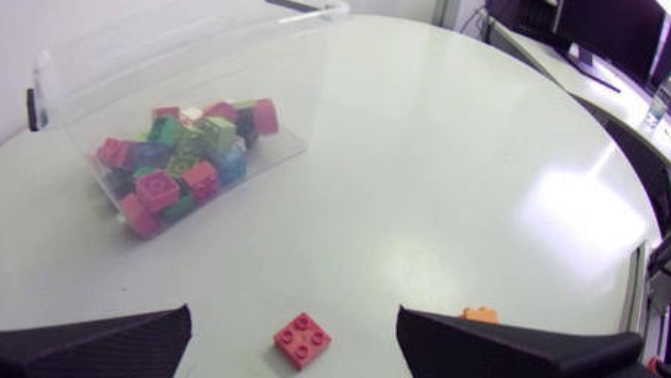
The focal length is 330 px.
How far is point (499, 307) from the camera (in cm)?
27.0
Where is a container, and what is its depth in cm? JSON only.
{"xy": [60, 66], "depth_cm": 25.1}
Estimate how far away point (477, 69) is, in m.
0.602
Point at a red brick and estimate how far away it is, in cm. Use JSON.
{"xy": [302, 340], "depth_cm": 23.6}
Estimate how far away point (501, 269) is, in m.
0.295
